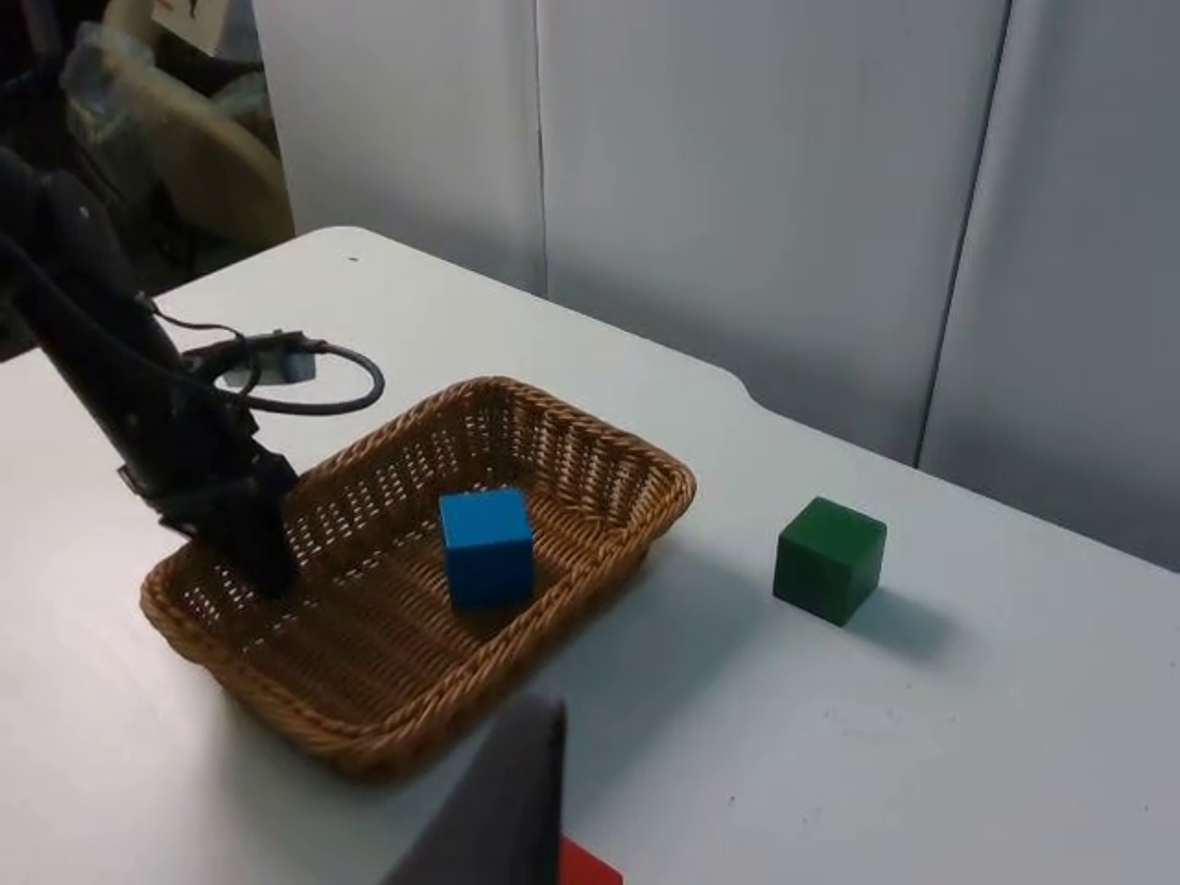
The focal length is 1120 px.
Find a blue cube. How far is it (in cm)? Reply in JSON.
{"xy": [485, 544], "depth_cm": 65.4}
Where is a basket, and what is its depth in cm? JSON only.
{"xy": [635, 485], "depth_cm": 73.3}
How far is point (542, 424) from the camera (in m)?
0.772
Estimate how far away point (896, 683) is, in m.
0.652
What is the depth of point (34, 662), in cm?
66.2
